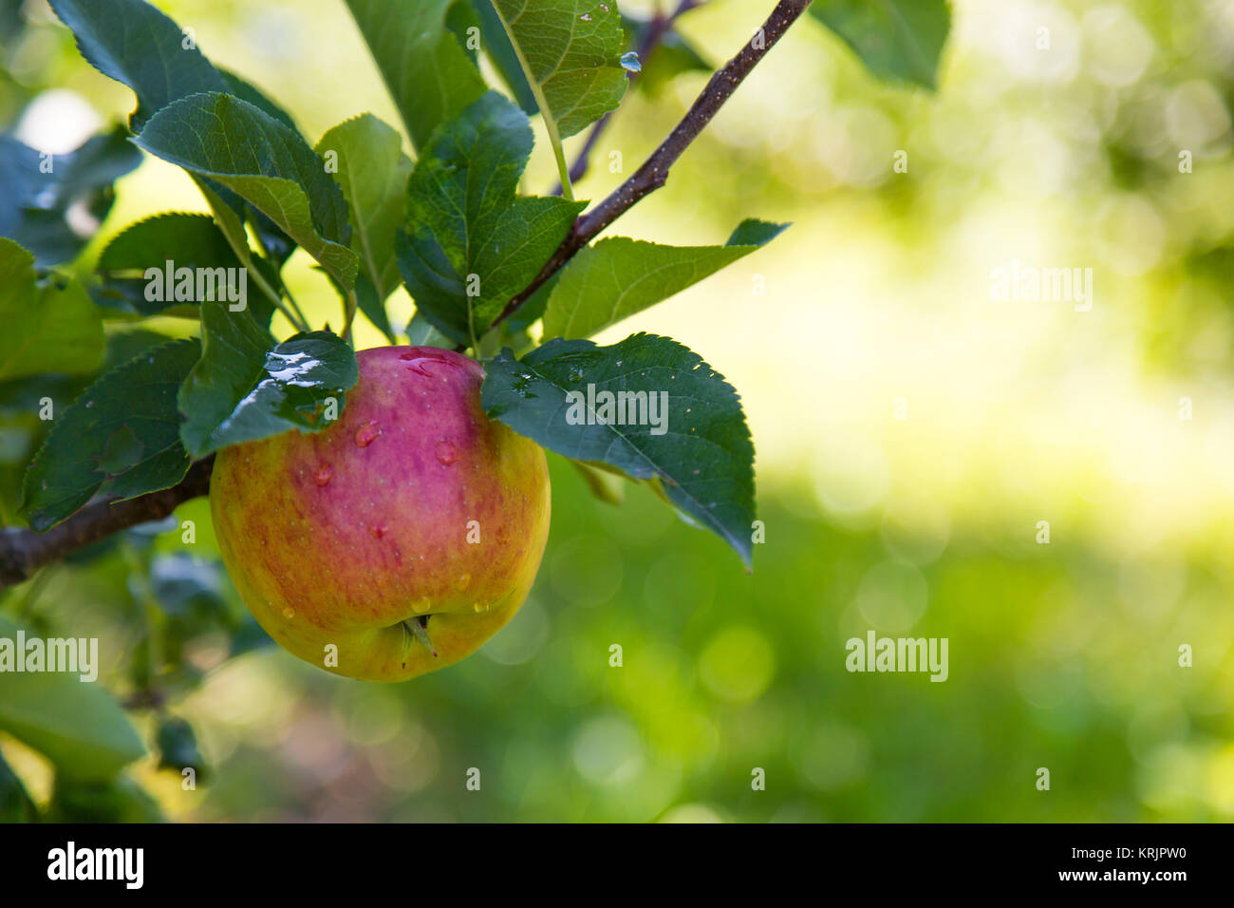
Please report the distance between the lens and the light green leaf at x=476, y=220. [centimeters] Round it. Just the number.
34

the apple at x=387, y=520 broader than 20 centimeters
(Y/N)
N

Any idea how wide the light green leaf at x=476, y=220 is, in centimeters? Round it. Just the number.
4

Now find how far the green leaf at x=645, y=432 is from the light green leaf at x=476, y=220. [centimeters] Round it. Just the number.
7

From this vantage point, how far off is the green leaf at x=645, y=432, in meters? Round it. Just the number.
0.30

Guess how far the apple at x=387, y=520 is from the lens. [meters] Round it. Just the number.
0.31

